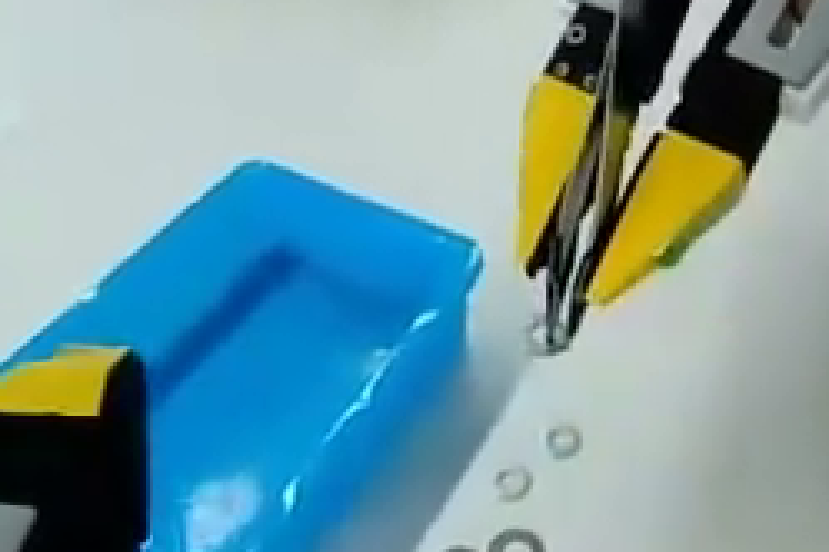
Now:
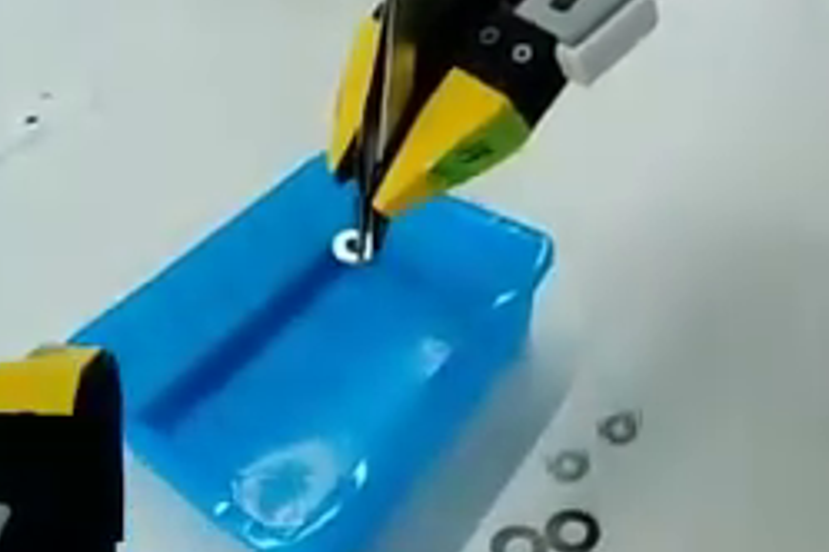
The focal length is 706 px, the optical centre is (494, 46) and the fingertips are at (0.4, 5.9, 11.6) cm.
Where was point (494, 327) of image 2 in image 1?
[428, 338]
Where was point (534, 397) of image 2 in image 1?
[472, 410]
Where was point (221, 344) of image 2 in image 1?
[155, 363]
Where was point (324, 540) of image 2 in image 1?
out of view
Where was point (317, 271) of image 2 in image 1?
[247, 284]
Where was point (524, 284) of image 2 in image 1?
[455, 293]
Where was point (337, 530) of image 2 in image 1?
out of view
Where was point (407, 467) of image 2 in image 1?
[341, 489]
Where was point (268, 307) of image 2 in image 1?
[199, 324]
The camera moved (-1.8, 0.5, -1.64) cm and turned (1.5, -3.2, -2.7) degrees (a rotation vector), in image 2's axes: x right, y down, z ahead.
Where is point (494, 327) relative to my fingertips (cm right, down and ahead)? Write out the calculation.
In image 1: (428, 338)
Lens distortion: too large to triangulate
Depth ≈ 24.5 cm
Right of the camera ≈ 0.0 cm
Down from the camera ≈ 10.3 cm
Offset = (right, down, depth) - fingertips = (0.0, 10.3, 24.5) - (0.4, 5.9, 11.6) = (-0.4, 4.4, 12.9) cm
Between the fingers? no
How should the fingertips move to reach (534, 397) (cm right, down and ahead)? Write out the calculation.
In image 1: (472, 410)
Lens distortion: too large to triangulate
Depth ≈ 26.3 cm
Right of the camera ≈ 1.6 cm
Down from the camera ≈ 14.4 cm
Offset = (right, down, depth) - fingertips = (1.6, 14.4, 26.3) - (0.4, 5.9, 11.6) = (1.2, 8.5, 14.7) cm
Between the fingers? no
